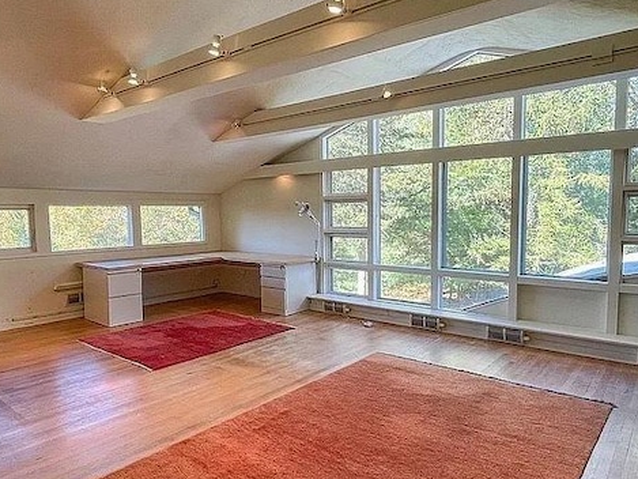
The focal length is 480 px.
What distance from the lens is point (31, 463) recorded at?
2757 millimetres

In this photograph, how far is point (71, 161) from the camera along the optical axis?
5658 mm

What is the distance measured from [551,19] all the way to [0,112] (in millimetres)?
4917

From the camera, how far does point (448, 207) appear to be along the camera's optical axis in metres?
6.12

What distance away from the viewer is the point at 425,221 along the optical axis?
20.5 ft

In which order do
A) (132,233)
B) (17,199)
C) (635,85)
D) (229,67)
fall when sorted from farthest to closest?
(132,233), (17,199), (635,85), (229,67)

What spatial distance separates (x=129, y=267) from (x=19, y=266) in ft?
4.49

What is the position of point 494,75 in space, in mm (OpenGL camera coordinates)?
(1508, 1412, -4221)

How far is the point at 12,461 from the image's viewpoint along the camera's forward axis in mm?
2769

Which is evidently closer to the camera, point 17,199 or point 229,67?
point 229,67

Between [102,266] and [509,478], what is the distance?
536 centimetres

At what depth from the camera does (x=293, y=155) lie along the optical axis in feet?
24.5

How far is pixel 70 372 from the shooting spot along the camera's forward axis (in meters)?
4.32

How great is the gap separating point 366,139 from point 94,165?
361cm

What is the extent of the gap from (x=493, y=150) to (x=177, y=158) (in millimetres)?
4066

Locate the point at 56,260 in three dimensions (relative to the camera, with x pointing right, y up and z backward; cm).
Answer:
(-357, -29, -631)

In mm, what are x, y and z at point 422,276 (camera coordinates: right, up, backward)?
(1351, -495, -6315)

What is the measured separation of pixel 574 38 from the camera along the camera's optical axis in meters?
4.46

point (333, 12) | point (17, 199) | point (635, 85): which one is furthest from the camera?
point (17, 199)

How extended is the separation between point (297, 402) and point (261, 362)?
105 cm

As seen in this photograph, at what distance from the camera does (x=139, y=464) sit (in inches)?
108

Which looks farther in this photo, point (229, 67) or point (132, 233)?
point (132, 233)

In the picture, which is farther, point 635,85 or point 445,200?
point 445,200
